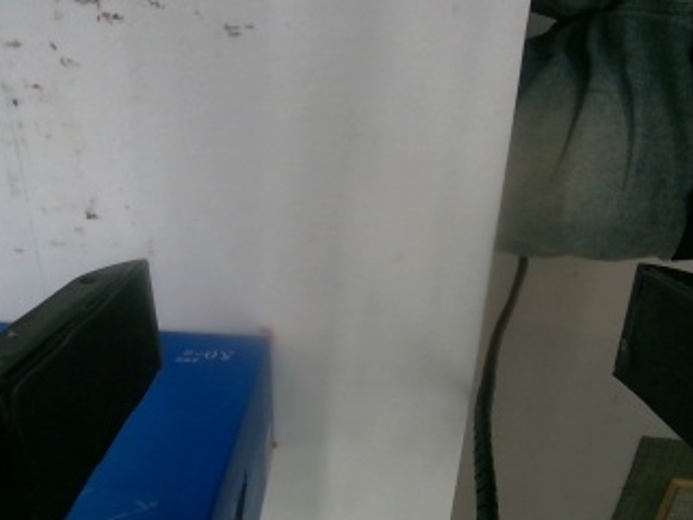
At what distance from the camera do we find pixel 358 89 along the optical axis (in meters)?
0.27

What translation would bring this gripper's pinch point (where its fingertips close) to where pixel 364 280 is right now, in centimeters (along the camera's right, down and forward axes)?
(0.4, 0.6, 19.3)

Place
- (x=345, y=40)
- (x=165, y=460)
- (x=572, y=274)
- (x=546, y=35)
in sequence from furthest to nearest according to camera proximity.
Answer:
(x=572, y=274) > (x=546, y=35) > (x=345, y=40) > (x=165, y=460)

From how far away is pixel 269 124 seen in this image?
27.3 cm

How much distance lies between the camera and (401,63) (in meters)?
0.26

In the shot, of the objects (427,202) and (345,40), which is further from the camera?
(427,202)

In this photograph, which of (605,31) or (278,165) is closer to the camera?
(278,165)

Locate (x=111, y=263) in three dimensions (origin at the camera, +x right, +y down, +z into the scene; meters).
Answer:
(-0.154, 0.002, 0.304)

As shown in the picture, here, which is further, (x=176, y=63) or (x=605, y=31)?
(x=605, y=31)

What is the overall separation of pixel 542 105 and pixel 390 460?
0.32 m

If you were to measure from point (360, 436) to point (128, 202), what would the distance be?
23.0 centimetres

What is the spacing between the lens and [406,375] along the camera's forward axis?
332 mm

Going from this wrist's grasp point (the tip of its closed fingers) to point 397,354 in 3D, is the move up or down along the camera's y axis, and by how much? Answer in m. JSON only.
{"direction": "down", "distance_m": 0.057}

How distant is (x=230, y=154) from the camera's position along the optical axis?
27.9cm

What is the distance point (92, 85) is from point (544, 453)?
1271 millimetres

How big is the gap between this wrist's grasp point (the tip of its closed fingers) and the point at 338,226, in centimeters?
18.3

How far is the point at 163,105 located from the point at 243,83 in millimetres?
49

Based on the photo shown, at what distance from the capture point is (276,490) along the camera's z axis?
14.57 inches

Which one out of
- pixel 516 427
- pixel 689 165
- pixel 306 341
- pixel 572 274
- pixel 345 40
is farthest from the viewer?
pixel 516 427

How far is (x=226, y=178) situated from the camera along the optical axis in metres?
0.28

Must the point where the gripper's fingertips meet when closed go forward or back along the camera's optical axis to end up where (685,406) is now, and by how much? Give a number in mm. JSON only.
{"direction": "back", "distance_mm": 34}

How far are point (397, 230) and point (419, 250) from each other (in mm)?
19

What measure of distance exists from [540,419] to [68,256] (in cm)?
114.0

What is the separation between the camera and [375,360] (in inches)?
12.88

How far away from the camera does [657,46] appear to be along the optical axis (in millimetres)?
349

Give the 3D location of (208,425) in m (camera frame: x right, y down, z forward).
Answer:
(-0.070, 0.085, 0.239)

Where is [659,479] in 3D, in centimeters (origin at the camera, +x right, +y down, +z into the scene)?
(80.7, 56.8, 121.4)
